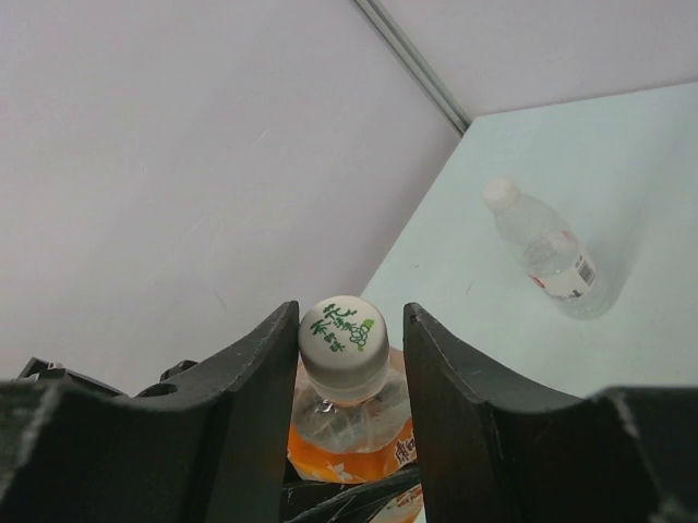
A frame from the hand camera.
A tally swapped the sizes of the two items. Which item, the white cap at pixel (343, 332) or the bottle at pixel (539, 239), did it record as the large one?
The white cap
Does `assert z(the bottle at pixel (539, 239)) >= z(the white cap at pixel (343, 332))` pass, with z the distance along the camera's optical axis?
Yes
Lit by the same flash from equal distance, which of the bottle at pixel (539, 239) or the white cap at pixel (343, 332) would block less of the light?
The white cap
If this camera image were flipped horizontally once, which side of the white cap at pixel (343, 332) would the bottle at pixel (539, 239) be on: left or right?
Left
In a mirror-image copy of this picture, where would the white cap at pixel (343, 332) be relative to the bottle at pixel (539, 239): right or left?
Right
